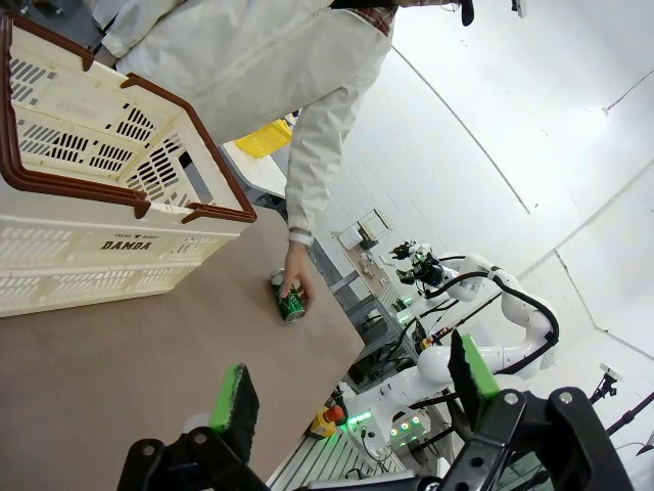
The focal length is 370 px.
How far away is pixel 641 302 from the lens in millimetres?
3317

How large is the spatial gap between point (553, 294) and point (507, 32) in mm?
3536

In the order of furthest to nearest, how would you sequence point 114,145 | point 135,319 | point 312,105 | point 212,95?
point 312,105, point 212,95, point 114,145, point 135,319

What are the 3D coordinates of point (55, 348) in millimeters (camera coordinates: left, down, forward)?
(315, 96, 327)

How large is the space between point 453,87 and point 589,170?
2.079 meters

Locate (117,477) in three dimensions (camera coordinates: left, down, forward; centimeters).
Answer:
(23.3, 22.8, 30.0)

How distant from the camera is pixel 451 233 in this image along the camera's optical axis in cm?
457.9

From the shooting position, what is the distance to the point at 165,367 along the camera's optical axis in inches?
18.46

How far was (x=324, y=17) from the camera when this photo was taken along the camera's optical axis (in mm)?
704

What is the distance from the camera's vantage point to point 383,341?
9.544 ft

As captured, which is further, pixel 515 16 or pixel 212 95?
pixel 515 16

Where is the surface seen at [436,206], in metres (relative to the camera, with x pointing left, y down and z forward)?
(-1.328, -0.747, 4.621)

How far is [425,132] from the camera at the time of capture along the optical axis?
180.15 inches

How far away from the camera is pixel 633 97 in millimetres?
3337

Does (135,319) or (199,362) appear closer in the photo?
(135,319)

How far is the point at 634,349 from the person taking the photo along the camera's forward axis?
9.133ft

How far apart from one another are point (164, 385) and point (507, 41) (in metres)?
5.346

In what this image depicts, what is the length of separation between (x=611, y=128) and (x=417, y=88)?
105.97 inches

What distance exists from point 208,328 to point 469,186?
4427 mm

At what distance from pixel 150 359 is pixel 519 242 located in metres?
4.610

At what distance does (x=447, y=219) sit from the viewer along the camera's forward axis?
4.583 m

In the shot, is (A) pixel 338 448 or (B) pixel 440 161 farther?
(B) pixel 440 161

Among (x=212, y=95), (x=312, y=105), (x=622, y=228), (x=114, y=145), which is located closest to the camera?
(x=114, y=145)
